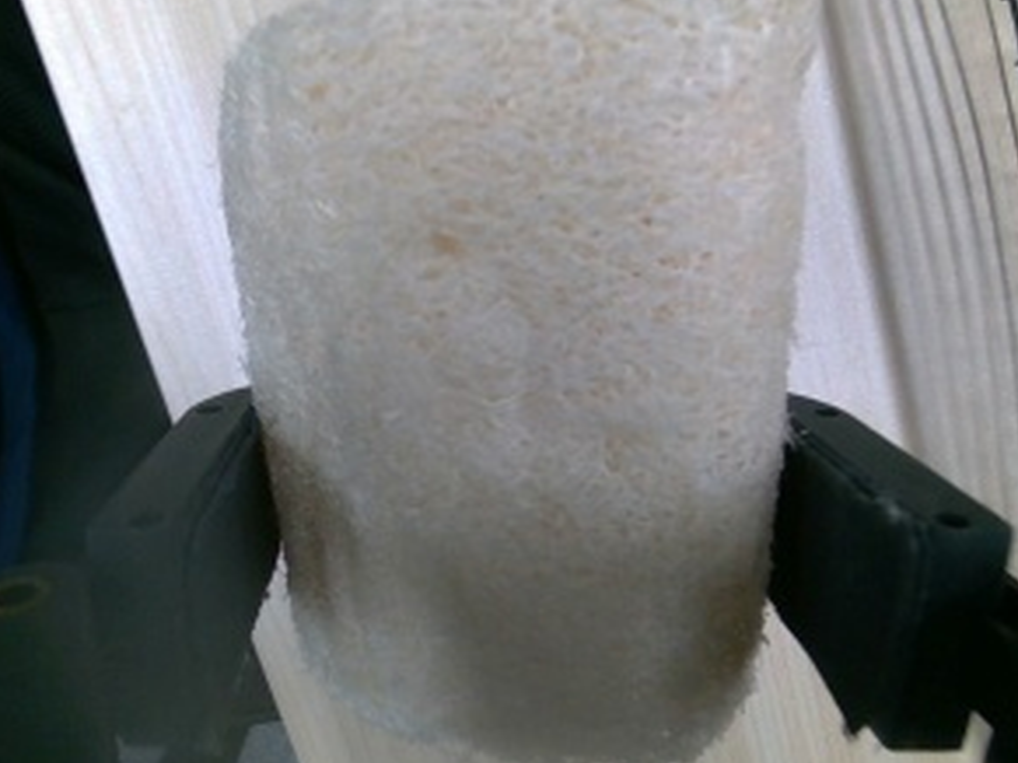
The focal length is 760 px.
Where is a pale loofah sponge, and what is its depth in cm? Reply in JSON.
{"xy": [509, 138], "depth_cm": 6.0}
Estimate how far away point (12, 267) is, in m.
0.292
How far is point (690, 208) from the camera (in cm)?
6.2
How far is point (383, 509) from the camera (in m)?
0.075
